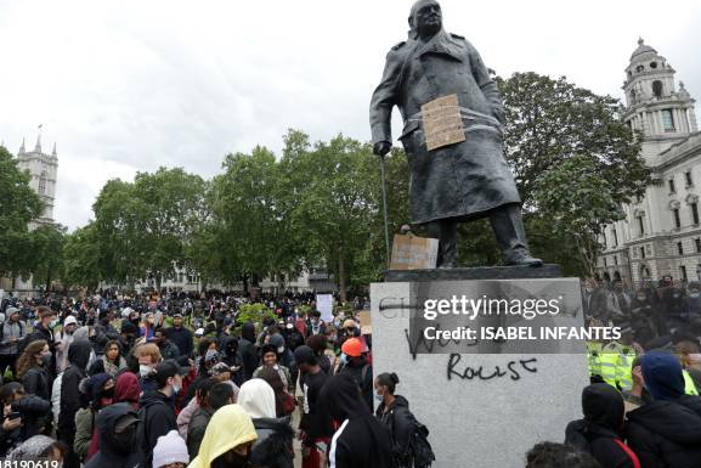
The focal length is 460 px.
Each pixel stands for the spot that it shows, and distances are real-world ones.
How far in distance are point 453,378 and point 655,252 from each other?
2471 inches

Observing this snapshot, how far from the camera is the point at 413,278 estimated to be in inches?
160

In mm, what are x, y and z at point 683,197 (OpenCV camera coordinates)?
(37149, -4072, 51602)

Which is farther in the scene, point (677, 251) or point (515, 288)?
point (677, 251)

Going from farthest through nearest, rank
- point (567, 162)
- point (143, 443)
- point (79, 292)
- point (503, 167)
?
1. point (79, 292)
2. point (567, 162)
3. point (503, 167)
4. point (143, 443)

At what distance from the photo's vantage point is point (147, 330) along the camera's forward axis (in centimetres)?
920

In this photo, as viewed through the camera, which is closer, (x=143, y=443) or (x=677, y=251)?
(x=143, y=443)

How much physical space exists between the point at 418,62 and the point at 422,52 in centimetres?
10

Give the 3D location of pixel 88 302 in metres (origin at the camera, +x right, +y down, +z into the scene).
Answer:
(-13.60, 3.52, 23.40)

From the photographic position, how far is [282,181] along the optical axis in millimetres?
39627

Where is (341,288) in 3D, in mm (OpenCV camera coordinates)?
(-720, 4573, 38175)

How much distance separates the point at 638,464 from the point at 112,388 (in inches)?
162

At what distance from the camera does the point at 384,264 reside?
94.5 ft

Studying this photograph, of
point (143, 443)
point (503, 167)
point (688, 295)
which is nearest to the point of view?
point (143, 443)

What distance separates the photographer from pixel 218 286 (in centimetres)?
7257

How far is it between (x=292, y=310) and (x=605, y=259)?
210 ft

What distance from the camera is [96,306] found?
73.8ft

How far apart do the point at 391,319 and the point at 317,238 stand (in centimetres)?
3298

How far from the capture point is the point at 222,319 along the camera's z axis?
1311 cm

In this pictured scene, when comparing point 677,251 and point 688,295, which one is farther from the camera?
point 677,251

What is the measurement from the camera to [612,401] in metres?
2.45

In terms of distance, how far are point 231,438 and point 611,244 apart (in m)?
78.7

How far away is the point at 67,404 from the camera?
493 cm
